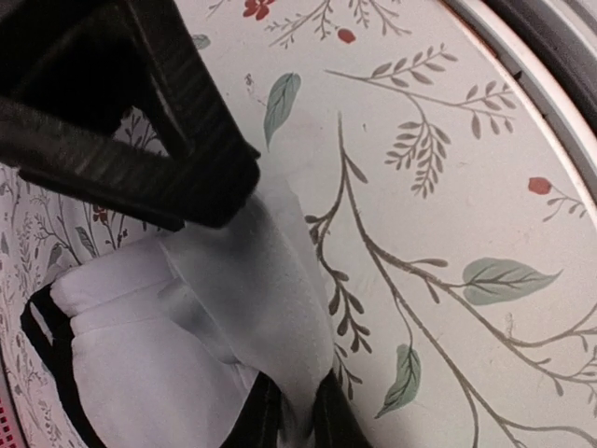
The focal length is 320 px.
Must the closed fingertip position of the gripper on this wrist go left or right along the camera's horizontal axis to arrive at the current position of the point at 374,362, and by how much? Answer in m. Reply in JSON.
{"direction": "right", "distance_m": 0.025}

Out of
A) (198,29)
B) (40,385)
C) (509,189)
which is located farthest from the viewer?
(40,385)

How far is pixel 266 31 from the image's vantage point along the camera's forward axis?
121 millimetres

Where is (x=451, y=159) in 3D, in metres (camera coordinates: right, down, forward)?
(0.049, -0.019, 0.092)

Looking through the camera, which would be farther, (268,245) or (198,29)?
(198,29)

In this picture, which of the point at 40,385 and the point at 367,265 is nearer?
the point at 367,265

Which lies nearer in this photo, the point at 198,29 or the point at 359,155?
the point at 359,155

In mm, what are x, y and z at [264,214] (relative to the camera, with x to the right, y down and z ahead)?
(-9, -2, 92)

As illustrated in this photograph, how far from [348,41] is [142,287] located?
0.134 metres

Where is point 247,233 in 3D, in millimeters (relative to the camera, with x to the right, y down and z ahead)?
(-14, 4, 92)

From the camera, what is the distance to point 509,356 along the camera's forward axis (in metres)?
0.079

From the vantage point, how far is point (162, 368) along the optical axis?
12.2 cm

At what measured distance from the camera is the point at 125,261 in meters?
0.130

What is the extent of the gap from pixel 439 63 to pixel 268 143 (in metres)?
0.069

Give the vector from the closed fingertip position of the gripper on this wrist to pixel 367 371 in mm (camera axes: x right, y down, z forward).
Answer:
(23, -2, 1)

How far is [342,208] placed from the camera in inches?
4.06

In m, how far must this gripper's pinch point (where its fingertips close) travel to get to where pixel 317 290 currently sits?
0.031

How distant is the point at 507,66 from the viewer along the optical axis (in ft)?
0.283

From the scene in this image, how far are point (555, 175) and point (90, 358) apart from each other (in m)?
0.213

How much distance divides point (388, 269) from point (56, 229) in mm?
199

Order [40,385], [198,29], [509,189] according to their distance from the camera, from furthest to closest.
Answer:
[40,385], [198,29], [509,189]

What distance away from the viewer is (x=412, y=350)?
91mm

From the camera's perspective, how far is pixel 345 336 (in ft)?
0.325

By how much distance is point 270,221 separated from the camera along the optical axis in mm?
91

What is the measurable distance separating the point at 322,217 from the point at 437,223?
0.123ft

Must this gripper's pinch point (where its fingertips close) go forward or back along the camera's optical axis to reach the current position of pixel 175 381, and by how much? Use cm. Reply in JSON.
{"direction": "forward", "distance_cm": 2.5}
